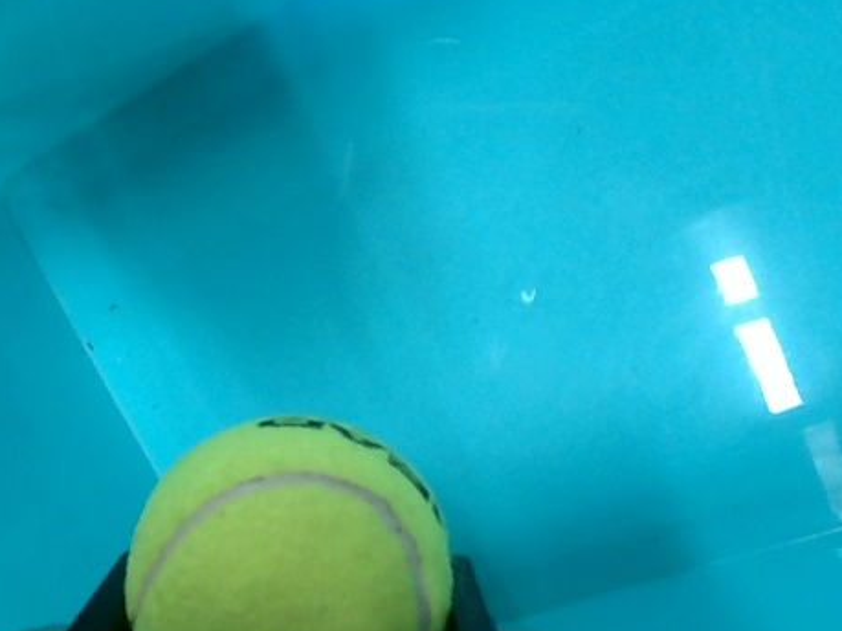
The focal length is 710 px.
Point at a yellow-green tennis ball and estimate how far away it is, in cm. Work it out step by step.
Pixel: (292, 576)
Endpoints: (127, 592), (450, 592)
Size in pixels = 450 − 127 = 323 px
Real size ≈ 5.8 cm
Distance = focal length × real size ÷ size in pixels = 710 × 5.8 ÷ 323 = 12.7 cm
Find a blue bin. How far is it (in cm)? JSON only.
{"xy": [536, 186], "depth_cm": 21.5}
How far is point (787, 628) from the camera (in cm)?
20.4
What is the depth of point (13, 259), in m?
0.250
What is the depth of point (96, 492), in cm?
24.4
